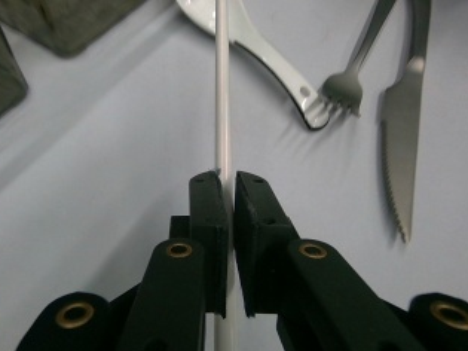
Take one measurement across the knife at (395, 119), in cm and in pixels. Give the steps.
Physical size ≈ 2.0 cm
Opposite edges: (381, 118), (418, 121)
Size in the image = √((418 − 381)² + (121 − 118)²) = 37 px
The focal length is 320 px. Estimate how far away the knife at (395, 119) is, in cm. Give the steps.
Distance = focal length × physical size / size in the image = 320 × 2.0 / 37 = 17.3 cm
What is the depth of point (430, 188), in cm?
16.5
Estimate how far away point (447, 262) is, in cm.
14.7
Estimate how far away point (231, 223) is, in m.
0.100
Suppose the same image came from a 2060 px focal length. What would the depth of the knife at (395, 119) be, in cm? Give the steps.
Distance = focal length × physical size / size in the image = 2060 × 2.0 / 37 = 111.4 cm
